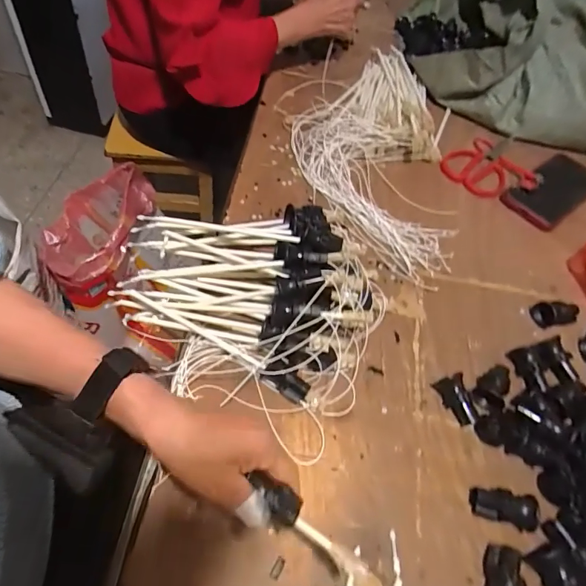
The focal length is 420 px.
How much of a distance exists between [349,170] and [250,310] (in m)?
0.273

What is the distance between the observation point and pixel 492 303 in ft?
1.741

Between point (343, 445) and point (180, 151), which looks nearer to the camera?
point (343, 445)

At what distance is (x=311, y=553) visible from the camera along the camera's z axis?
14.14 inches

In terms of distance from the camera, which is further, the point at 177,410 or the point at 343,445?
the point at 343,445

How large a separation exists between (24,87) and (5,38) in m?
0.189

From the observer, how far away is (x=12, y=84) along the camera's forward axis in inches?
58.50

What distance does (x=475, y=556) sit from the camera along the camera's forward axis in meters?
0.387

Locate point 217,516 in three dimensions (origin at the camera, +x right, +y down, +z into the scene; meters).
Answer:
(-0.064, 0.182, 0.361)

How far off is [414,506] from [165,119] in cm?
70.8

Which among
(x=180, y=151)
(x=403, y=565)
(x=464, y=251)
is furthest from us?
(x=180, y=151)

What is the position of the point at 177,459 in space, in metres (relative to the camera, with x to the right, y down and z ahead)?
(-0.078, 0.110, 0.286)

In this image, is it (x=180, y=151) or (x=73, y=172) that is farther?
(x=73, y=172)

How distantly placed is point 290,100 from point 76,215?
53.9 centimetres

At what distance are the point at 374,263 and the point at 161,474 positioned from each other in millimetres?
329

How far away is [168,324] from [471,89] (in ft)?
1.998

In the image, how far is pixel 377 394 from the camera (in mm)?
444

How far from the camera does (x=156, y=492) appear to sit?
0.356 m

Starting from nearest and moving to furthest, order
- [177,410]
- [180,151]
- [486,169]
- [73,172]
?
[177,410] < [486,169] < [180,151] < [73,172]

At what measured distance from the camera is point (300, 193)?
575 millimetres

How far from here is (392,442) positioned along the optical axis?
1.380 feet

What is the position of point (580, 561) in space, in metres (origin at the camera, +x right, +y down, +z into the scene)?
(0.222, 0.207, 0.375)

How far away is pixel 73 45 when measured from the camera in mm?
1164
